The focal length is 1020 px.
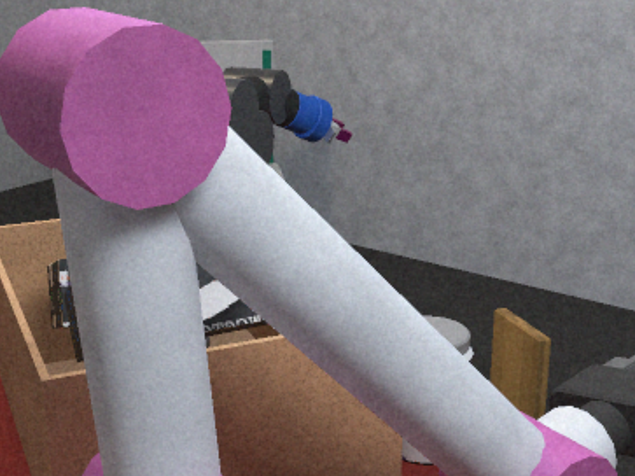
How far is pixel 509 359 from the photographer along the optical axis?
8.436 feet

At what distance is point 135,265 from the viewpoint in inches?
21.97

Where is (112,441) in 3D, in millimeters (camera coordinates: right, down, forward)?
(-122, 122, 604)

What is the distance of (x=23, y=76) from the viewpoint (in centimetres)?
53.9

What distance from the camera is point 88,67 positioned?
0.496 m

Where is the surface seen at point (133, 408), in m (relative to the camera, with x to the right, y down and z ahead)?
(-0.107, 0.099, 0.588)

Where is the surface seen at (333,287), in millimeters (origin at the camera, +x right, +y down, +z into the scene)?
(10, 31, 620)

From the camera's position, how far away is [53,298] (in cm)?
104.9

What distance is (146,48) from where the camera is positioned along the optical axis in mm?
510

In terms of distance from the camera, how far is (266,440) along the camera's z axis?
0.833m

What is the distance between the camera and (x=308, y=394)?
2.743ft

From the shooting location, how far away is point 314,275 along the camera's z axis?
0.610 metres
